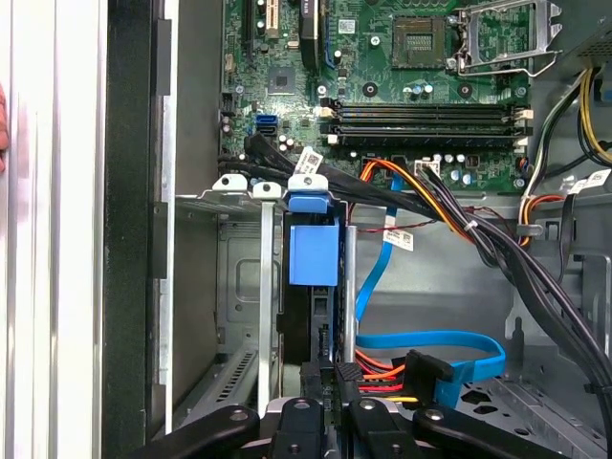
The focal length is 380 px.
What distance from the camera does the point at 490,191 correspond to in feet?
1.00

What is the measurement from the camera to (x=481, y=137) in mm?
276

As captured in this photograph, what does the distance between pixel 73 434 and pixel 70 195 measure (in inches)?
8.37

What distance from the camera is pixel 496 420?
235 millimetres

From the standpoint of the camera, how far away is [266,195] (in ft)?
0.54

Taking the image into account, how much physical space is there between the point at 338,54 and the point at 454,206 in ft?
0.50

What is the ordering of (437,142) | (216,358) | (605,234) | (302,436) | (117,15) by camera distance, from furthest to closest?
(216,358), (437,142), (605,234), (117,15), (302,436)

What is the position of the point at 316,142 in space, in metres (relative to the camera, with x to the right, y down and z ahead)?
(0.011, -0.072, 0.303)

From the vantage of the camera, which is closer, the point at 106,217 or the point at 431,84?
the point at 106,217

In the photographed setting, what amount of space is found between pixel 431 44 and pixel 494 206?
0.456ft

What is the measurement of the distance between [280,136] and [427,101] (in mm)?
120

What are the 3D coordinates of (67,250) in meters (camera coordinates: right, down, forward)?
(-0.210, 0.015, 0.335)

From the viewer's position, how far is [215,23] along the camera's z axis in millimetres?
290

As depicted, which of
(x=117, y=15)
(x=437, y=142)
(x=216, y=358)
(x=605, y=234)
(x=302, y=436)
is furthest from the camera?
(x=216, y=358)

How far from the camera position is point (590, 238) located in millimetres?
228

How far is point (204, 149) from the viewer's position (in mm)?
259

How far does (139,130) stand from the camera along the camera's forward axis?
151 millimetres

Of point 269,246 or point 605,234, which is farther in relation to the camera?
point 605,234

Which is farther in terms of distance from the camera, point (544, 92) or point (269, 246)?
point (544, 92)

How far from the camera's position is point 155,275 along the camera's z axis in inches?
6.14

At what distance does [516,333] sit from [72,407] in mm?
371

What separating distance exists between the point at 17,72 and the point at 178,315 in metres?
0.29

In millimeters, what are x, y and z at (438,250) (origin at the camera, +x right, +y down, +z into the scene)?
(113, 14, 318)
